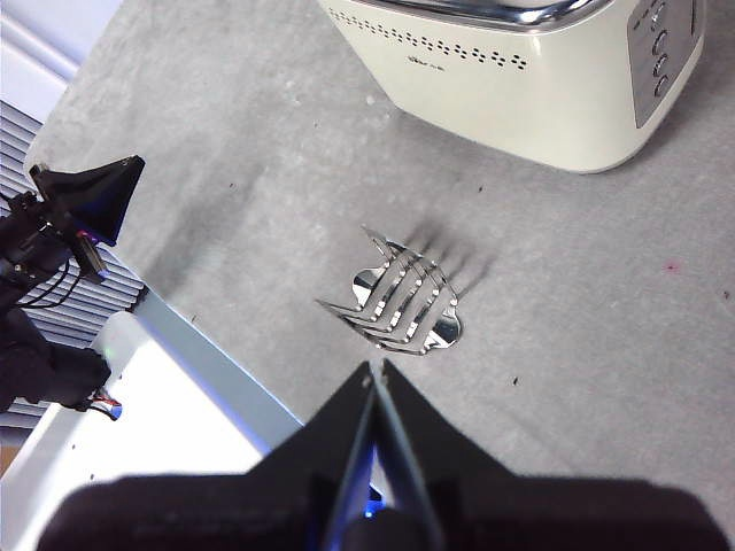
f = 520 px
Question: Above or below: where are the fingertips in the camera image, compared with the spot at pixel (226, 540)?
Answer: Above

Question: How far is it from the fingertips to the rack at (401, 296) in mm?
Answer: About 327 mm

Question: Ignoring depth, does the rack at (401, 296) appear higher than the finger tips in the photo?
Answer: Yes

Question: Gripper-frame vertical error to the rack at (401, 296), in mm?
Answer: 109 mm down

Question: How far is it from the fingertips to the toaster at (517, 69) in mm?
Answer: About 242 mm

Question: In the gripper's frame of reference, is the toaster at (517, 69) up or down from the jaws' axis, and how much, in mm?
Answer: 74 mm up

